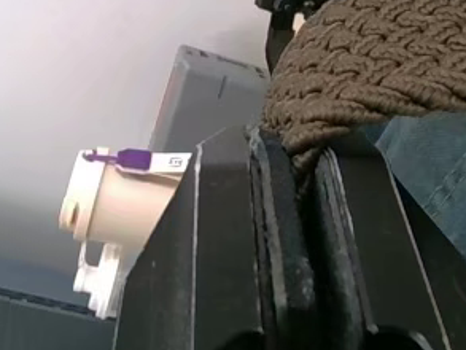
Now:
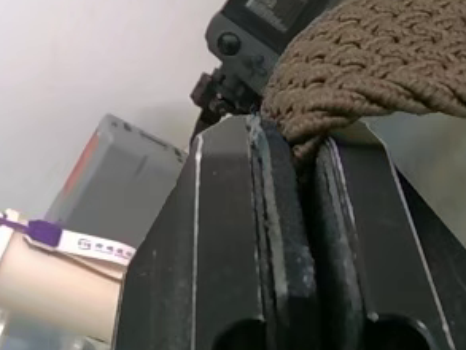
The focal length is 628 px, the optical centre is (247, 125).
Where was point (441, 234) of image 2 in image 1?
on the gripper
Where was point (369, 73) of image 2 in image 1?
moved
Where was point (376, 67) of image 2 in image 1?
moved
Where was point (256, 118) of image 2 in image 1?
on the gripper
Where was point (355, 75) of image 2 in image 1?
moved
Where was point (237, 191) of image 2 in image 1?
on the gripper
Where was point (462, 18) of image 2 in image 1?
on the gripper
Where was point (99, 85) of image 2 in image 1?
[167, 17]
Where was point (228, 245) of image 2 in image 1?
on the gripper
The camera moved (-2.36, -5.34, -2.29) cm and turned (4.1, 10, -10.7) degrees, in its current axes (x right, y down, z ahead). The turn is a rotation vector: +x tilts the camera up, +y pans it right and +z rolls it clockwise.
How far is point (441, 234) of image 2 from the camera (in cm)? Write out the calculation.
Same point in image 1: it moves with the camera, so can't triangulate
Estimated depth ≈ 6.7 cm
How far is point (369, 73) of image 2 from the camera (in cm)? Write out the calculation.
Same point in image 1: it moved, so can't triangulate
Estimated depth ≈ 8.0 cm
